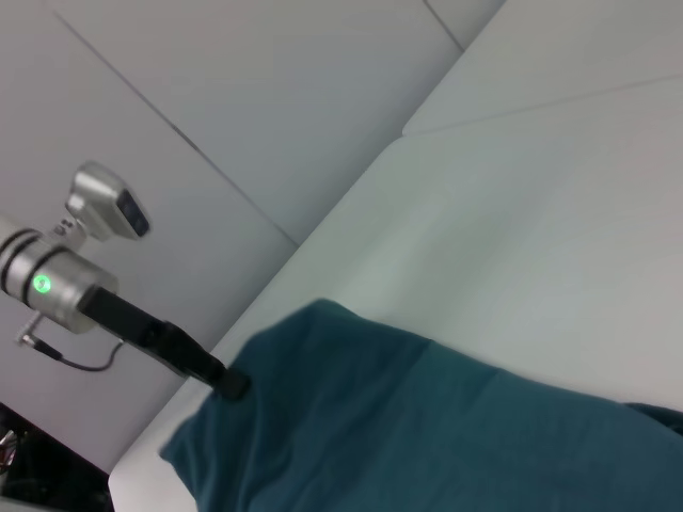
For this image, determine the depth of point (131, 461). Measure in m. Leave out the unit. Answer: 0.800
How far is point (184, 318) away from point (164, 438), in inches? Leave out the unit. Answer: 7.2
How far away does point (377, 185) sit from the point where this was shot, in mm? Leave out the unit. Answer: 864
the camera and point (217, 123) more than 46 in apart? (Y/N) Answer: N
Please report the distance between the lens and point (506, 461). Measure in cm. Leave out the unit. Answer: 35.6
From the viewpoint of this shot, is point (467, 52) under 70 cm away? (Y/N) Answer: N
